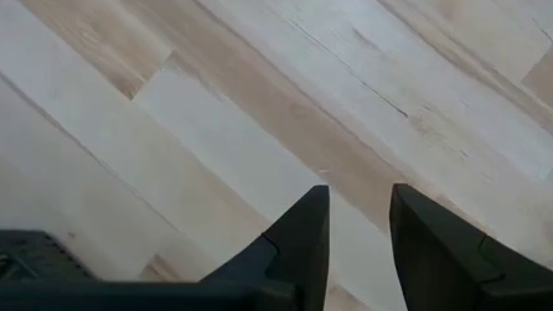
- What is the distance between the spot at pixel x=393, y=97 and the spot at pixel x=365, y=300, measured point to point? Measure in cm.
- 13.1 centimetres
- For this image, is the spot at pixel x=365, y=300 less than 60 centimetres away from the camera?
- yes
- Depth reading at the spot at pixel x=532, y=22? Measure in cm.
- 23.8 centimetres
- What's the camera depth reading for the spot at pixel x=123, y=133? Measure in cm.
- 27.6 centimetres
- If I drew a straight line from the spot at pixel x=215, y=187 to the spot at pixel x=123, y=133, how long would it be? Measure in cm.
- 7.1 centimetres
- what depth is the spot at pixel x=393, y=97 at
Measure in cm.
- 25.1 centimetres
